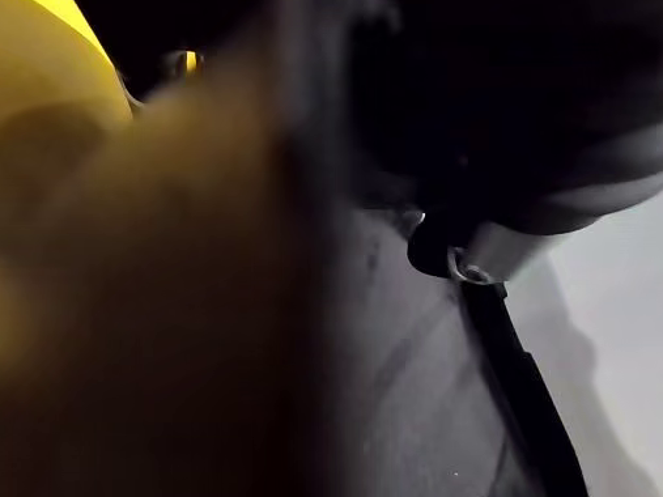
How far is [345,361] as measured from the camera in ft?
0.237

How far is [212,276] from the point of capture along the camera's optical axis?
0.067 metres

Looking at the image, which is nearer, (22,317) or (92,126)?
(22,317)

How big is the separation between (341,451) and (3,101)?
9.2cm

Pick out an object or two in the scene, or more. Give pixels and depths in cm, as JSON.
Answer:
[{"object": "dark housing", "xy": [530, 66], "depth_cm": 6.6}]

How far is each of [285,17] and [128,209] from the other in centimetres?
4.7

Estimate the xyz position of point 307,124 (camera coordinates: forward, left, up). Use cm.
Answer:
(7.7, 0.5, 2.4)

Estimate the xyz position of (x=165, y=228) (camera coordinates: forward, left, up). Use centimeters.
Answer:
(6.9, 2.9, 0.4)

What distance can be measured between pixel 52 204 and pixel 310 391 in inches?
2.30

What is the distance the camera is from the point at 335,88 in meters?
0.075

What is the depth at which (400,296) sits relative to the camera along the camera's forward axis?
87 mm

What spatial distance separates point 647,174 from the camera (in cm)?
7.8

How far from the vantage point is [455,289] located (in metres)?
0.102

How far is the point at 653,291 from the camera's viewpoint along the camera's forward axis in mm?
623

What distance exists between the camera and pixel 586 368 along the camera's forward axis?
610 mm

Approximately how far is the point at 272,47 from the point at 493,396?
97 mm

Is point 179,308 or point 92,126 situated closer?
point 179,308
